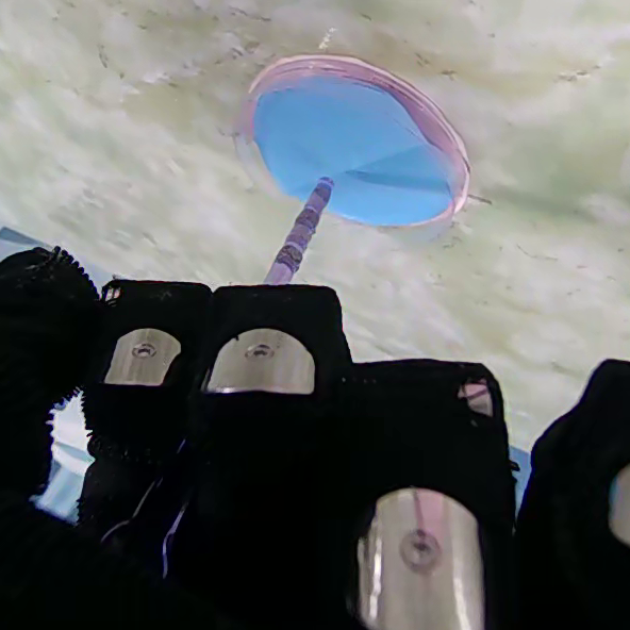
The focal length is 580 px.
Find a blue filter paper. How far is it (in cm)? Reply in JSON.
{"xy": [351, 158], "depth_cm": 21.8}
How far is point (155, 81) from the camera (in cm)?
23.7
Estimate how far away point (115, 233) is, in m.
0.426
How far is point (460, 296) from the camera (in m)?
0.279
